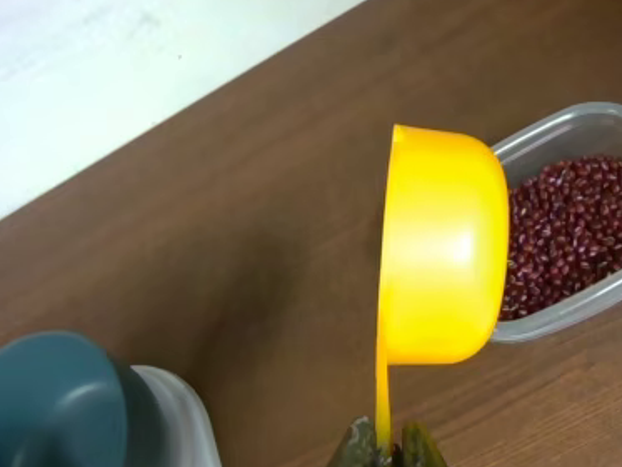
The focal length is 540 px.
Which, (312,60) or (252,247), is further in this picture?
(312,60)

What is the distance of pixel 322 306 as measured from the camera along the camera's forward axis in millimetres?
427

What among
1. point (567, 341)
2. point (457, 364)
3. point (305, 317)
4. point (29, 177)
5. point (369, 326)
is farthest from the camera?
point (29, 177)

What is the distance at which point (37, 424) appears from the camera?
0.425 metres

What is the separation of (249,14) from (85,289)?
1.007 feet

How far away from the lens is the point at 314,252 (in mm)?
453

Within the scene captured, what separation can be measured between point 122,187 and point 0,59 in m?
0.149

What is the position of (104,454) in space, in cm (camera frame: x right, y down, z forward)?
(-14.5, 15.8, 40.8)

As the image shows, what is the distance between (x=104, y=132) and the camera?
0.605m

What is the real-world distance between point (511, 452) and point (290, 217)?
0.856ft

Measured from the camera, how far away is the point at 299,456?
0.381 metres

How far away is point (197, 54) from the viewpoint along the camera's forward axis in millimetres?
564

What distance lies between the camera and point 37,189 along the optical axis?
2.091 ft

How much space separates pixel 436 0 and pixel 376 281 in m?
0.296

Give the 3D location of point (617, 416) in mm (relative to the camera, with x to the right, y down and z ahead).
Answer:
(186, 112, 302)

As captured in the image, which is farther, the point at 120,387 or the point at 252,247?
the point at 252,247

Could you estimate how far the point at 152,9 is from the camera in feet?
1.701

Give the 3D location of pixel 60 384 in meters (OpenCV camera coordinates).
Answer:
(-0.178, 0.110, 0.420)

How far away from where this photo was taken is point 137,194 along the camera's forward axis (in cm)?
57.8

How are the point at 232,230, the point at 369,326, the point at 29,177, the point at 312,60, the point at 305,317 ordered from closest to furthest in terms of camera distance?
the point at 369,326
the point at 305,317
the point at 232,230
the point at 312,60
the point at 29,177

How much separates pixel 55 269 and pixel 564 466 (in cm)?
49.8

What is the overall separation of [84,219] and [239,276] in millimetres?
213
